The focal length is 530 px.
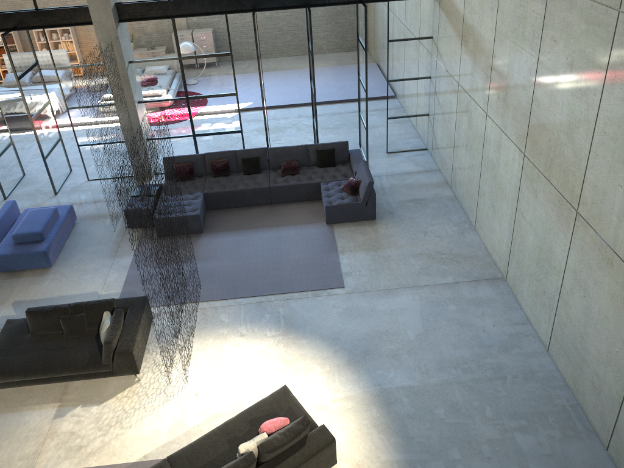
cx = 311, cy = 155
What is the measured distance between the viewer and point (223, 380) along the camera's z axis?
7106 mm

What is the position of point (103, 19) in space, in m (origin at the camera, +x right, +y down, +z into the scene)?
(-3.98, -2.60, 10.20)

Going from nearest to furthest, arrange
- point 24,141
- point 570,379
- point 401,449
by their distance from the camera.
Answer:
1. point 401,449
2. point 570,379
3. point 24,141

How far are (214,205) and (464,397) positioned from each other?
232 inches

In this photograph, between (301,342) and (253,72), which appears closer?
(301,342)

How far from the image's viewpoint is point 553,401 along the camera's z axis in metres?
6.55

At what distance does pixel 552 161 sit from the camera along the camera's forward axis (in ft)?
21.6

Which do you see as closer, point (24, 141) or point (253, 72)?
point (24, 141)

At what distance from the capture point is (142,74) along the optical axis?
36.4ft

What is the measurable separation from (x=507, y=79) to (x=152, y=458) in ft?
22.0

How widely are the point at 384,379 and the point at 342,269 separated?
2.27 metres

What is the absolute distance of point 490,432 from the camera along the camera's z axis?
6237 mm

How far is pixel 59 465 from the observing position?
6.19m

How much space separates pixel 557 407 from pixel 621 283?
6.78 feet

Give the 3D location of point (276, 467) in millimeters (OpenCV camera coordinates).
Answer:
(-363, 3174, 5444)

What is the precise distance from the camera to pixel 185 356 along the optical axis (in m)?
7.51

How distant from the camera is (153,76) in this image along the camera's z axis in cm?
1113

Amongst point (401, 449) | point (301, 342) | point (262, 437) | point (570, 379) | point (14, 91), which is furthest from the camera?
point (14, 91)

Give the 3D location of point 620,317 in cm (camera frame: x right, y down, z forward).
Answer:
(316, 165, 547)

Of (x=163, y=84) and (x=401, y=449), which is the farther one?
(x=163, y=84)

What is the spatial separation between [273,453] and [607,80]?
199 inches

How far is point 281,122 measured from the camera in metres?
14.3

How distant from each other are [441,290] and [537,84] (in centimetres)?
349
